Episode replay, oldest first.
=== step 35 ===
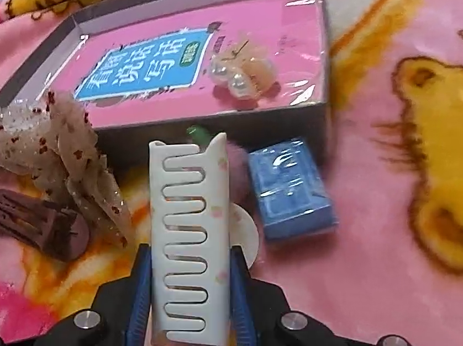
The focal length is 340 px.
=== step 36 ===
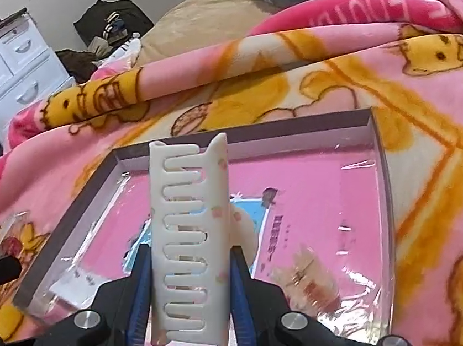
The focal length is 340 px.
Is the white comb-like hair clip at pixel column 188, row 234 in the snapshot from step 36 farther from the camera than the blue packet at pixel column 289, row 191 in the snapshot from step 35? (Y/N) N
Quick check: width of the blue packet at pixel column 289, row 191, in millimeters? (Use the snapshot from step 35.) about 29 mm
